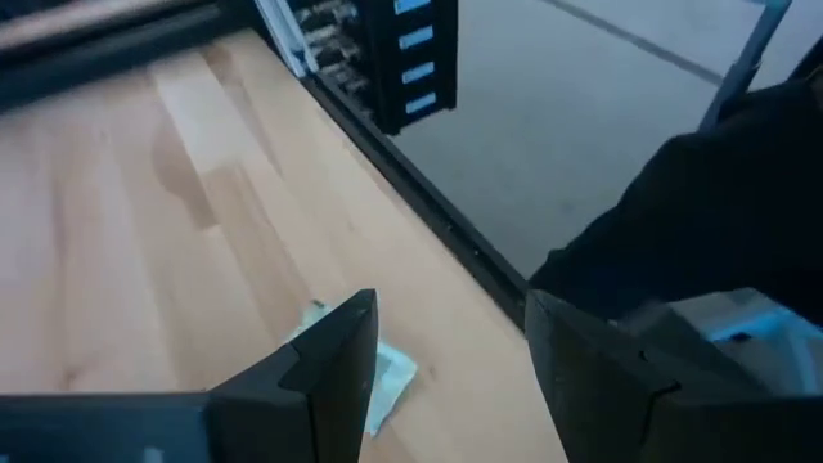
With respect to the fingers, the sachet located at (390, 373) is located on the left.
For the arm to point straight at the sachet located at (390, 373), its up/down shift in the gripper's own frame is 0.059 m down.
Along the gripper's pointing direction, the sachet located at (390, 373) lies ahead of the fingertips by 0.048 m.
